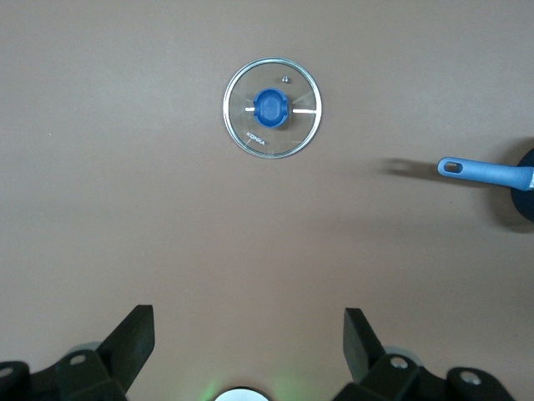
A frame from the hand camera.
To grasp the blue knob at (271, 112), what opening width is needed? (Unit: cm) Roughly 5.3 centimetres
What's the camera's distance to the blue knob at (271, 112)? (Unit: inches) Roughly 20.5 inches
